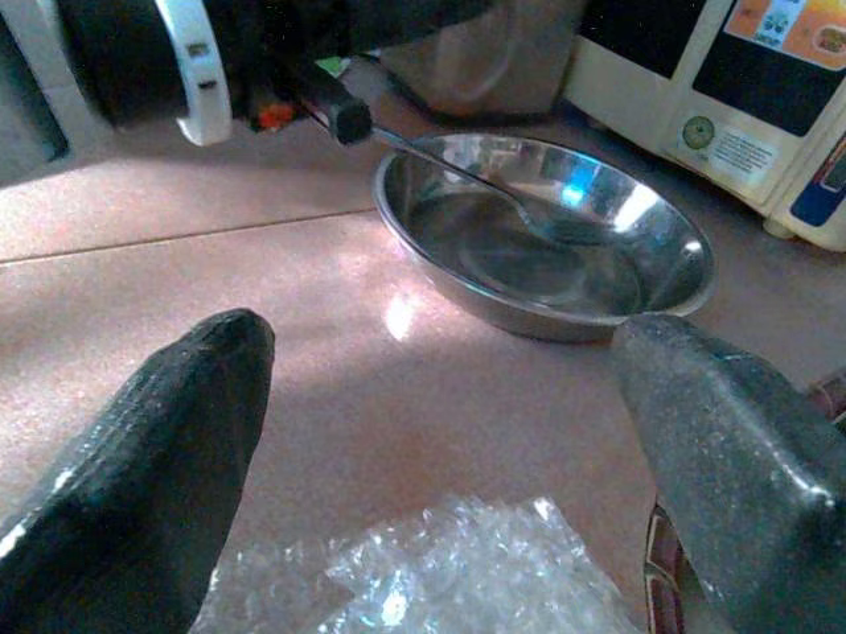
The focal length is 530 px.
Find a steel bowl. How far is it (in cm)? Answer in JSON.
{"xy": [533, 284], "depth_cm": 25.8}
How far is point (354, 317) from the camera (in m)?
0.23
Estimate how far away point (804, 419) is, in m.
0.06
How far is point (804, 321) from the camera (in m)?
0.27
